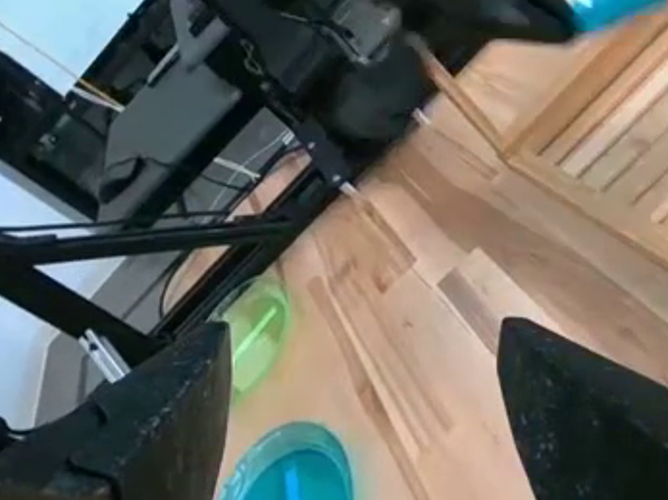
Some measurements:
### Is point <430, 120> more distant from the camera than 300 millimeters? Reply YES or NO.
YES.

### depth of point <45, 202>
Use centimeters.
350.9 centimeters.

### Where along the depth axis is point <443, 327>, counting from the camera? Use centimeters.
47.0 centimeters.

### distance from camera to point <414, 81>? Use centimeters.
64.2 centimeters.

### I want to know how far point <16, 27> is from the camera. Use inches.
116.9 inches.

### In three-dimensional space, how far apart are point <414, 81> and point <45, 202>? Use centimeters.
336.0 centimeters.

